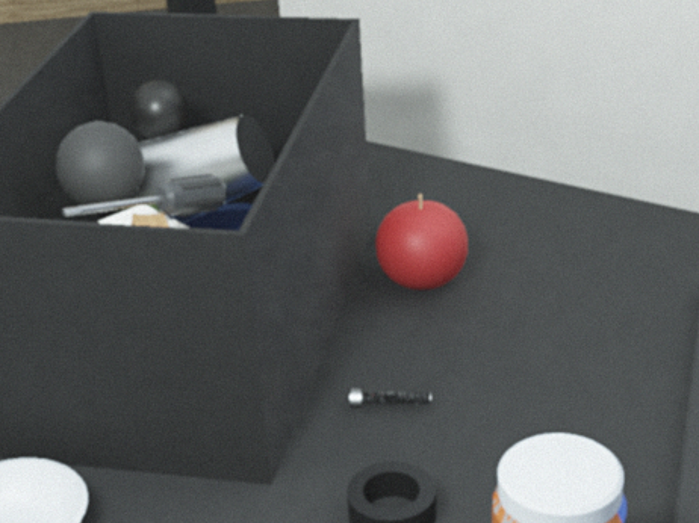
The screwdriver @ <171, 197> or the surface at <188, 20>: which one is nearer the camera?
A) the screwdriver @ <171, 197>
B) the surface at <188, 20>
A
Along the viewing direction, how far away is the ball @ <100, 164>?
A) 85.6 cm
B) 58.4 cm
A
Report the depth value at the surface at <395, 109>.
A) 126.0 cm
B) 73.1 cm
A
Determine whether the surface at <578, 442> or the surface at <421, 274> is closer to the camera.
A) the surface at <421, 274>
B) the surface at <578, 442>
B
